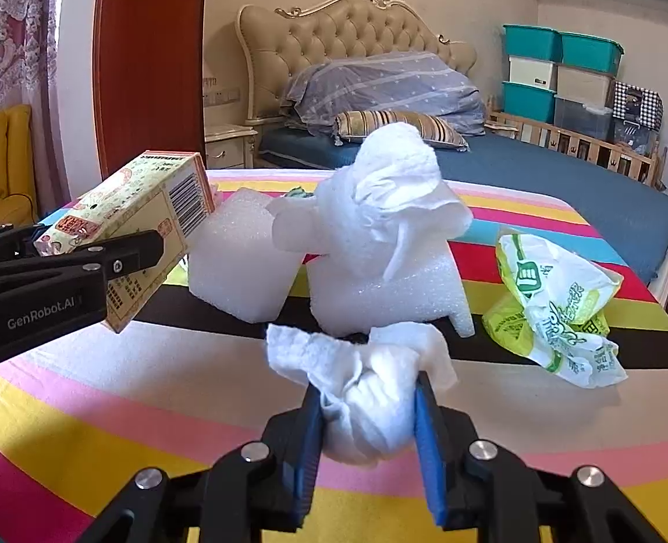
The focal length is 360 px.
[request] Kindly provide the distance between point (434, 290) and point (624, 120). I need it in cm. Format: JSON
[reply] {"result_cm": 332.4}
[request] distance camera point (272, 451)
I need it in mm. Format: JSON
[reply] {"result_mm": 77}
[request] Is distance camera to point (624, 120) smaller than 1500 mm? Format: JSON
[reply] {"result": false}
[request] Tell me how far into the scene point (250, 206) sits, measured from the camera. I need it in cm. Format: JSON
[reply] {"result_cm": 20.0}
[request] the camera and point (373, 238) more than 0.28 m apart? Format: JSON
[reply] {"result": false}
